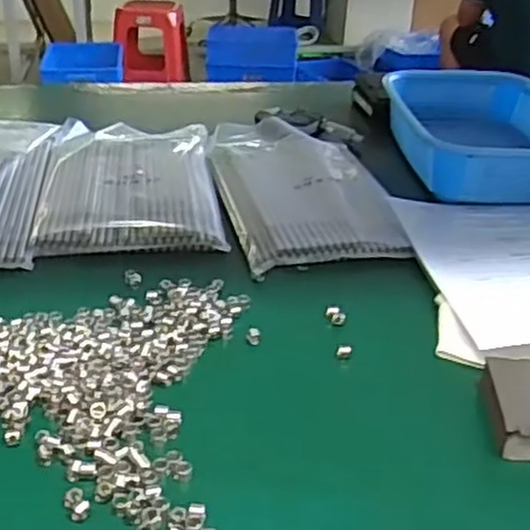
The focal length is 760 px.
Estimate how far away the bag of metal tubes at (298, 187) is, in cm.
83.6
